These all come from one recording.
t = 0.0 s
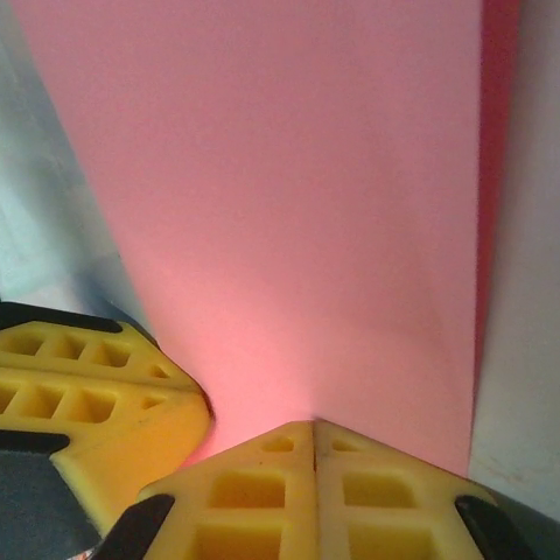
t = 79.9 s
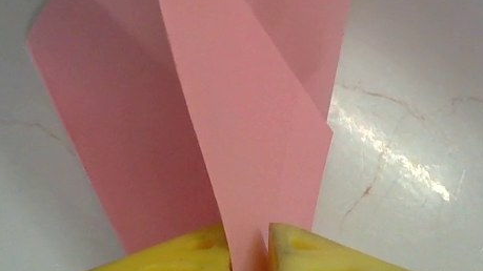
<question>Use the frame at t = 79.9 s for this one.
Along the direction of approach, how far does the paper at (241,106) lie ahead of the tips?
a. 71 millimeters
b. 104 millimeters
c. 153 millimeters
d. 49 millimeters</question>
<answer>d</answer>
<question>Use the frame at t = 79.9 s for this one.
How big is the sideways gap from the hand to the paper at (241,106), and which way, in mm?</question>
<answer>left 4 millimeters</answer>
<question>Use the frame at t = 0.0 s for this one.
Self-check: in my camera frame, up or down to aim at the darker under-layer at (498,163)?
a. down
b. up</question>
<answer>b</answer>
